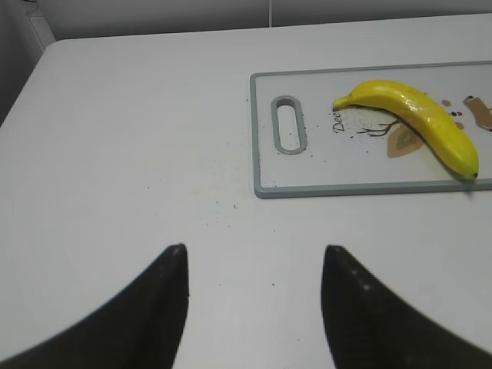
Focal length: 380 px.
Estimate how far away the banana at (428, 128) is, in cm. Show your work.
Physical size ≈ 16.4 cm
Opposite edges: (354, 88), (477, 154)
Size in pixels = √((477 − 354)² + (154 − 88)²) = 140 px
Depth = focal length × physical size ÷ size in pixels = 380 × 16.4 ÷ 140 = 44.5 cm
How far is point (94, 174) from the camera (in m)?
0.452
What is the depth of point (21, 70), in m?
0.674
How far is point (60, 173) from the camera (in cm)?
45.6
